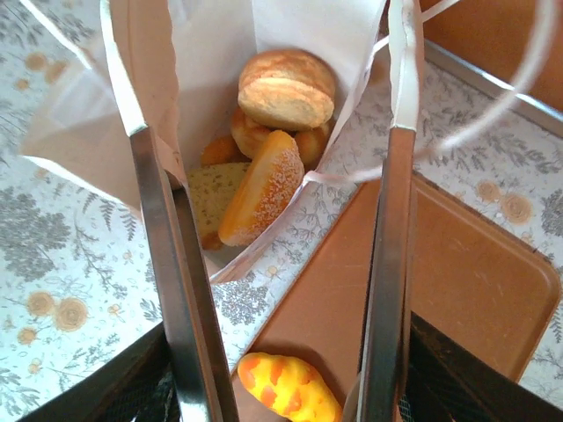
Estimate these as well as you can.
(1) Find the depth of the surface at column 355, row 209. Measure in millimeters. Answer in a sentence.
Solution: From the viewpoint of this photo, the surface at column 355, row 209 is 428 millimeters away.
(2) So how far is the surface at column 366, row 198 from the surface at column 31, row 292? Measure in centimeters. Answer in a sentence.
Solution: As the crow flies, the surface at column 366, row 198 to the surface at column 31, row 292 is 42.8 centimeters.
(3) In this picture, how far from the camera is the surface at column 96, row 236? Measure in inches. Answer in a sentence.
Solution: The range from the camera to the surface at column 96, row 236 is 16.8 inches.
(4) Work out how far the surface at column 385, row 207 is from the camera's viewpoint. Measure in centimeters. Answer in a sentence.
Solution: Measured from the camera, the surface at column 385, row 207 is 8.5 centimeters away.
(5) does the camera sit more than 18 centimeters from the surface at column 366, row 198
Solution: yes
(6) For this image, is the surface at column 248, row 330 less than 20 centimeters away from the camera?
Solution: no
